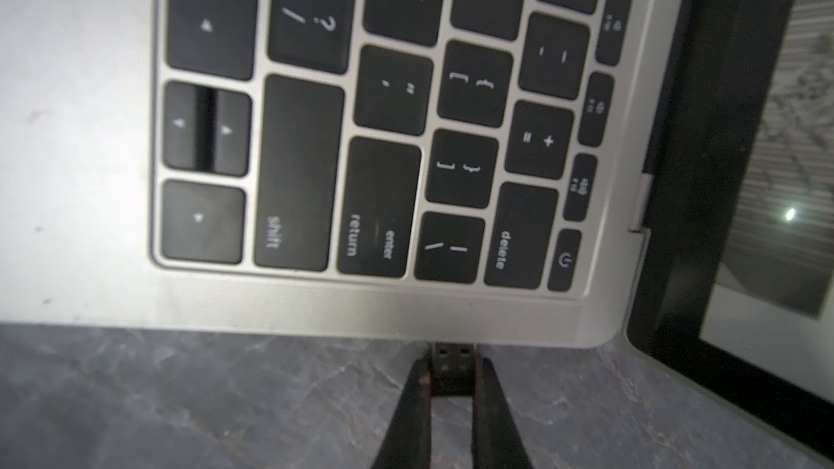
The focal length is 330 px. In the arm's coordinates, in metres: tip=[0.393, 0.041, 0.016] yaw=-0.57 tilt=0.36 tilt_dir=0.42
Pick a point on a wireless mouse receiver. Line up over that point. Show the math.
Wireless mouse receiver: at (453, 359)
Spot straight below the gripper: (447, 381)
Offset right in the picture ≈ 0.002 m
Offset up in the picture ≈ 0.008 m
Picture right, in the arm's axes = (cos(yaw), sin(yaw)) = (cos(-0.57), sin(-0.57)) = (0.842, -0.540)
Picture up, in the arm's axes = (-sin(yaw), cos(yaw)) = (0.540, 0.842)
Move = offset right × picture right + offset up × picture up = 0.002 × (0.842, -0.540) + 0.008 × (0.540, 0.842) = (0.006, 0.006) m
Target = tip + move = (0.393, 0.041) + (0.006, 0.006) = (0.399, 0.047) m
Distance to move = √(0.006² + 0.006²) = 0.008 m
Already lined up (within 0.02 m)? 0.008 < 0.02, so yes
